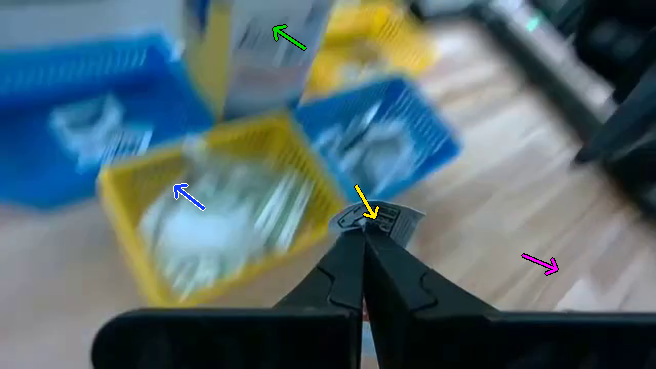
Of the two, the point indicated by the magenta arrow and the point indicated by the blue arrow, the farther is the point indicated by the magenta arrow.
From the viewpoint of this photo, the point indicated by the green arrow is 20.8 cm away.
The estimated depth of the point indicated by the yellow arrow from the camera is 10.8 cm.
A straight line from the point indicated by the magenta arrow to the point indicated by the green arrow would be 40.2 cm long.
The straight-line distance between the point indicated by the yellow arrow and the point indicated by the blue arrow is 19.6 cm.
